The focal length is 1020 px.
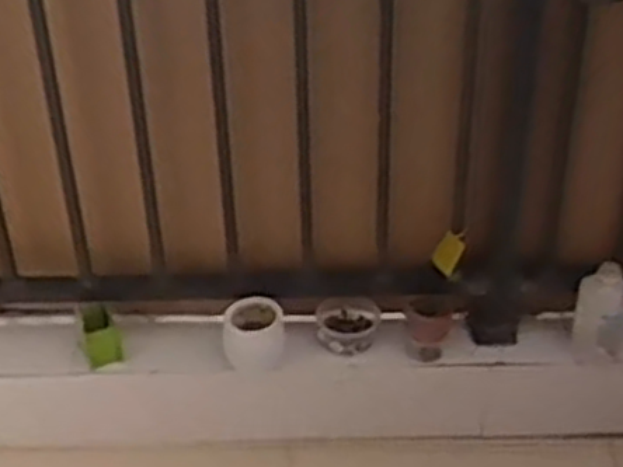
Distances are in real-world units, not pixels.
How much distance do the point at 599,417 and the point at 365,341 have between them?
455mm

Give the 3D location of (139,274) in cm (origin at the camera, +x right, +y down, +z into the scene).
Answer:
(-30.6, 7.2, 183.9)

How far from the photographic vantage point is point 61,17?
5.114 feet

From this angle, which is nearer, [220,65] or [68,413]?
[220,65]

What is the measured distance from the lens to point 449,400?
71.91 inches

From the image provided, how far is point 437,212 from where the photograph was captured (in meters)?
1.720

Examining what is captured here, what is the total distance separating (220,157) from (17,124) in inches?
13.10

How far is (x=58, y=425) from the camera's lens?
1953 millimetres

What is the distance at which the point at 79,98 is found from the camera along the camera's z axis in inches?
65.28

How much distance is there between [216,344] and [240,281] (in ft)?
0.387

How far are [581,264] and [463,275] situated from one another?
220 millimetres

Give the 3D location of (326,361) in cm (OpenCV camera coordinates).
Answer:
(2.6, 22.5, 181.5)

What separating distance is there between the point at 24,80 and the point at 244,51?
13.87 inches

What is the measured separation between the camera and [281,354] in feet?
5.937

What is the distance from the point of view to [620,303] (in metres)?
1.701

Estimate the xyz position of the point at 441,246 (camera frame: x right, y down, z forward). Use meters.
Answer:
(0.219, 0.021, 1.725)

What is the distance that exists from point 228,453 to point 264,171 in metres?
0.578

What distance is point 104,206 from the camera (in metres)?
1.786

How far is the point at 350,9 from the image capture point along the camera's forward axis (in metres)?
1.536

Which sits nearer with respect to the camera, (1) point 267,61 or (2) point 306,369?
(1) point 267,61
